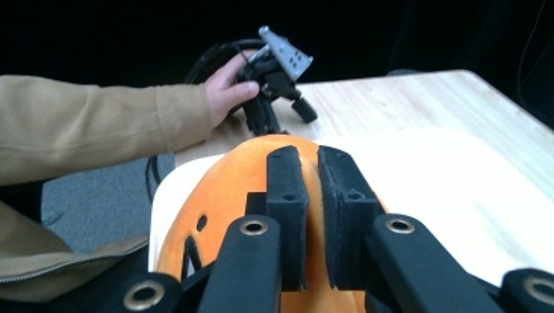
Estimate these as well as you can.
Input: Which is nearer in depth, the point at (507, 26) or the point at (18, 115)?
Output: The point at (18, 115).
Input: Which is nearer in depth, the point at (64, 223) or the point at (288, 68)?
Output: The point at (288, 68).
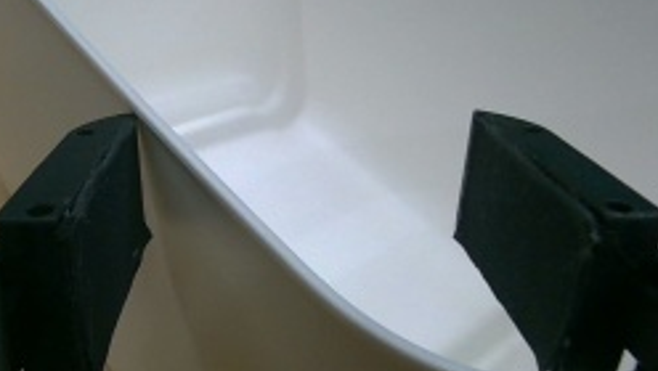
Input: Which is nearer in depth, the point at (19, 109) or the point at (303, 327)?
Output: The point at (303, 327).
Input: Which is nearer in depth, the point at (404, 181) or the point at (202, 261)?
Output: The point at (202, 261).
